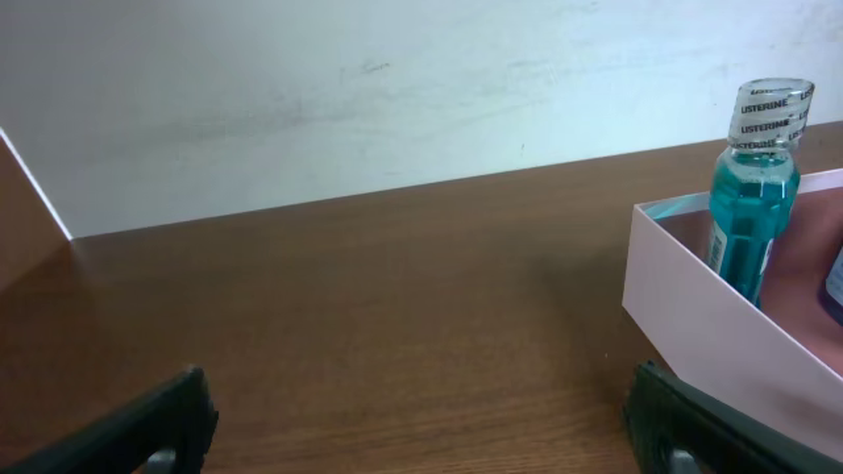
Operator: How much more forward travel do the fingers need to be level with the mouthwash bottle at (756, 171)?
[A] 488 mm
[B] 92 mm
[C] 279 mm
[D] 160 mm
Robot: [D] 160 mm
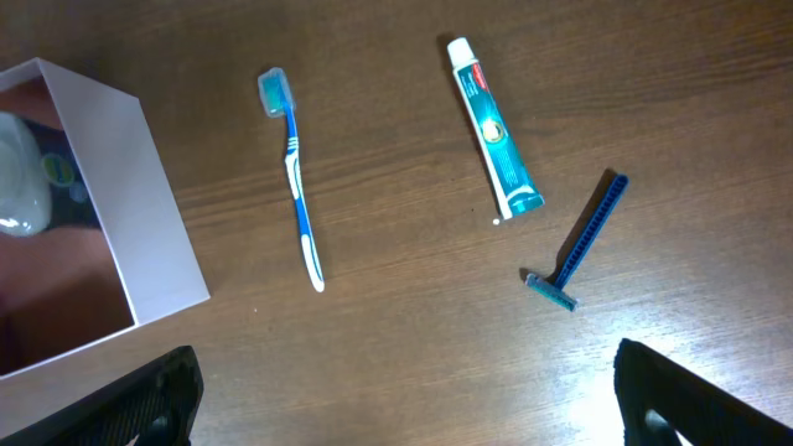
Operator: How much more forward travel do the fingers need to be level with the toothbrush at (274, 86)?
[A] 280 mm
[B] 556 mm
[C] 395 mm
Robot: [A] 280 mm
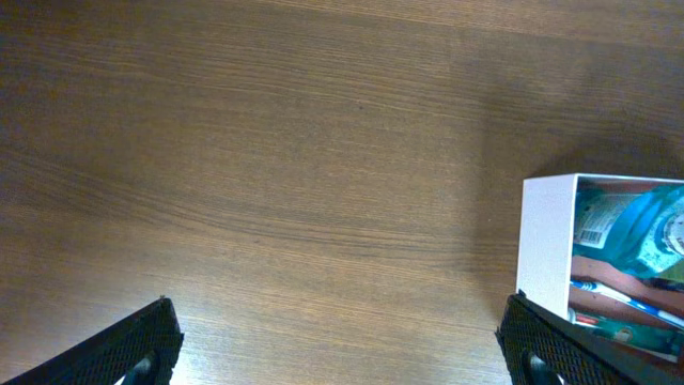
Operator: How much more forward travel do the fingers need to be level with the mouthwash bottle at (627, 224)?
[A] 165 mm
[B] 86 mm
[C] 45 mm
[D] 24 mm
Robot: [A] 165 mm
